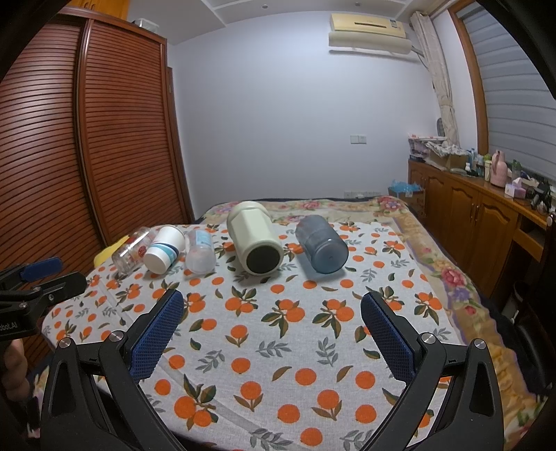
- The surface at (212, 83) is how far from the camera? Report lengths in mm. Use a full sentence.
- The surface at (212, 83) appears at a camera distance of 1927mm.
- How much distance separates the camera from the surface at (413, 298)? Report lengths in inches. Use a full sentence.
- The surface at (413, 298) sits 9.8in from the camera.
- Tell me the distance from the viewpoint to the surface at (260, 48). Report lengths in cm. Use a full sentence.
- From where the picture was taken, the surface at (260, 48) is about 168.4cm away.
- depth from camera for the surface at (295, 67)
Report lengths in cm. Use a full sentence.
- From the viewpoint of this photo, the surface at (295, 67) is 174.5cm away.
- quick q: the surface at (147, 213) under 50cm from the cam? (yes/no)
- No
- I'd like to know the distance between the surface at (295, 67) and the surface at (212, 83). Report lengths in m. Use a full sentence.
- The distance separating the surface at (295, 67) and the surface at (212, 83) is roughly 0.938m.
